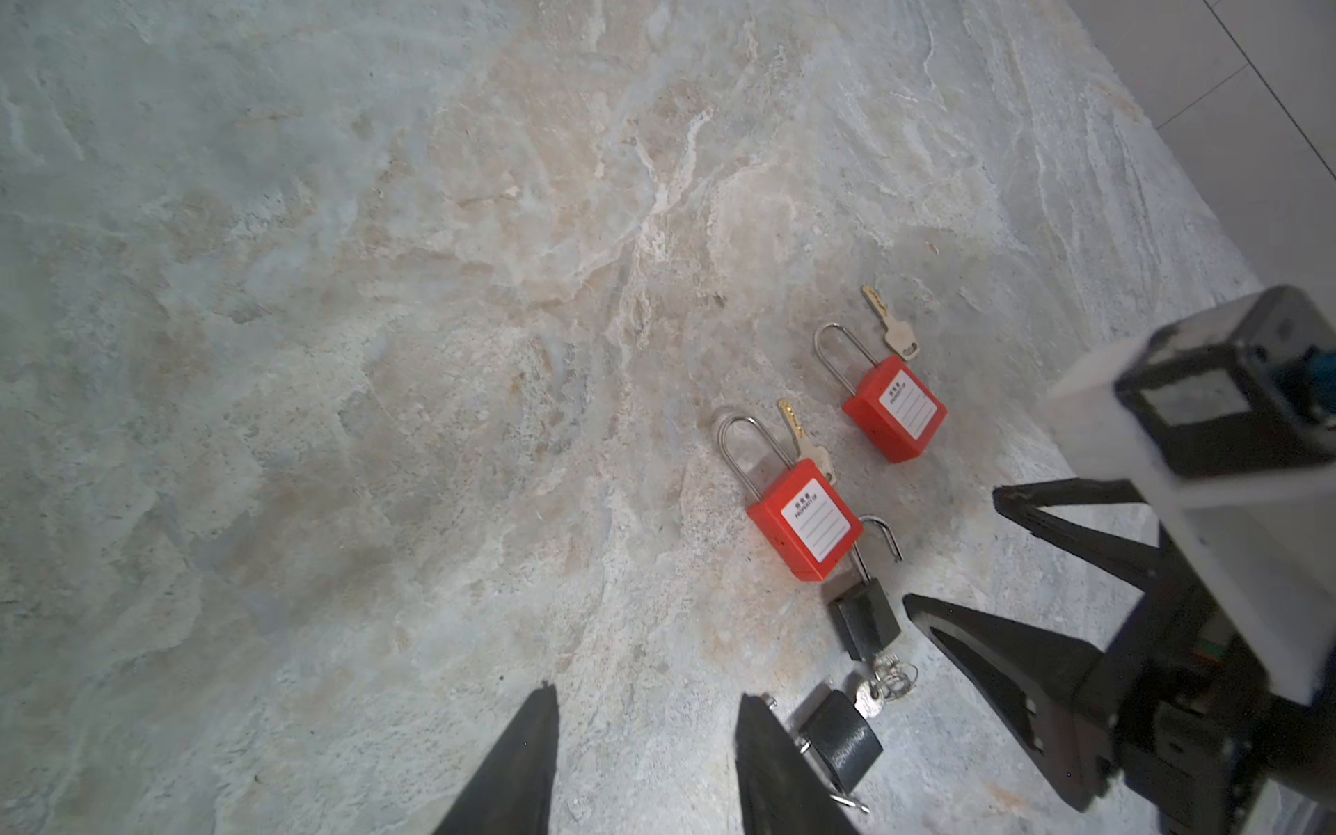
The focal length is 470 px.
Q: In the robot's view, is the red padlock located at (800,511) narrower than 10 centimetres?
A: Yes.
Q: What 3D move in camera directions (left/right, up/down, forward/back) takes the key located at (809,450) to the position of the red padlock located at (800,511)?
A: 1.6 centimetres to the left; 2.8 centimetres down; 3.2 centimetres back.
